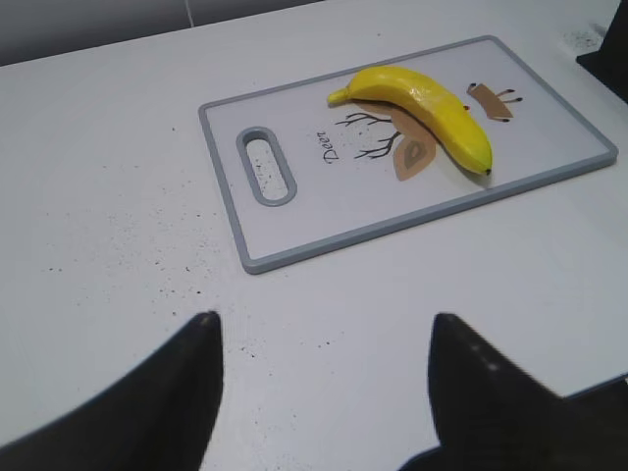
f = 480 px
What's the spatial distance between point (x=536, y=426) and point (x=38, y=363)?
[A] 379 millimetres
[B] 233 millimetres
A
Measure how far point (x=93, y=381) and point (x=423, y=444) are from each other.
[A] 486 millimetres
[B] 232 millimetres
B
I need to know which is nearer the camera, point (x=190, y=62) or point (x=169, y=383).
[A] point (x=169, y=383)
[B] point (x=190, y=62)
A
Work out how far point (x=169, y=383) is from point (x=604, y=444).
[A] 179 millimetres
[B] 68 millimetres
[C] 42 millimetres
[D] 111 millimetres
B
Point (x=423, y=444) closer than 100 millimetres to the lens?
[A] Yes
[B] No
B
